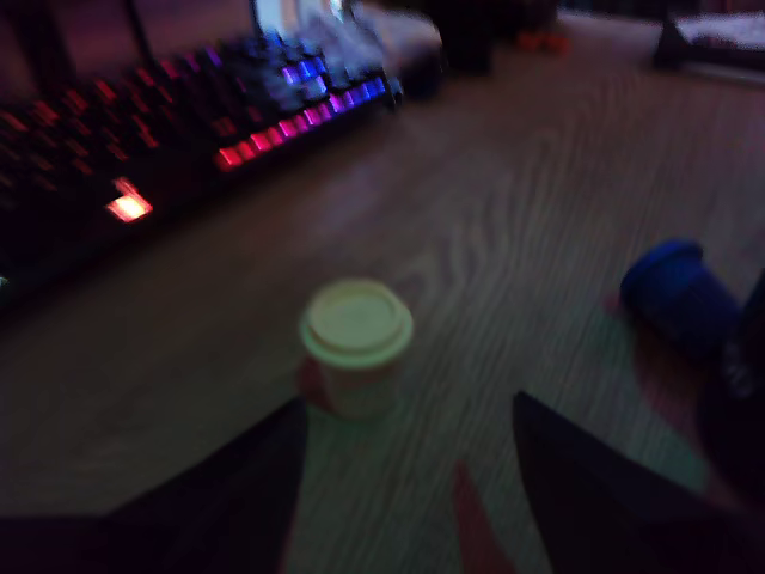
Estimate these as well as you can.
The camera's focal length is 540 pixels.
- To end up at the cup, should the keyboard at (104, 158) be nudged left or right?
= right
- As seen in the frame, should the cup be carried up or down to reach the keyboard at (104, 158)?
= up
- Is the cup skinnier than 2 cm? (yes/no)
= No
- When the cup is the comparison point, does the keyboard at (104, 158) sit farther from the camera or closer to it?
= farther
